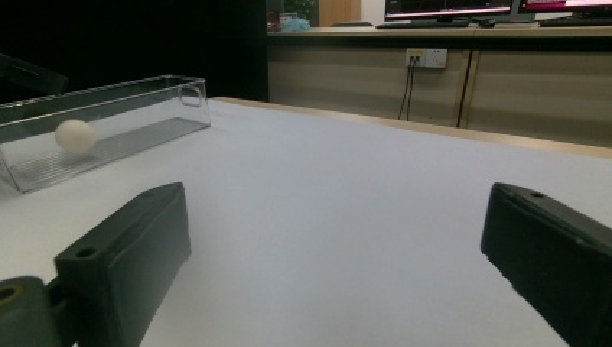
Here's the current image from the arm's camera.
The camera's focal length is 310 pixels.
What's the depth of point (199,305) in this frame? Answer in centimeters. From the viewpoint of this photo, point (199,305) is 19.0 cm away.
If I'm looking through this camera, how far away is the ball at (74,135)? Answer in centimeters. The camera sees the ball at (74,135) at a depth of 34.4 cm.
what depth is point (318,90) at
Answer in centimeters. In this image, the depth of point (318,90) is roughly 175.7 cm.
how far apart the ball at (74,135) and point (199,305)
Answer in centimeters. The distance of the ball at (74,135) from point (199,305) is about 27.5 cm.
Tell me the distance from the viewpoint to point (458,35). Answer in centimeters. The z-distance from the camera to point (458,35) is 128.1 cm.
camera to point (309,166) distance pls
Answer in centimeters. Point (309,166) appears at a camera distance of 35.0 cm.
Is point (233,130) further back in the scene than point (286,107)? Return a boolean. false
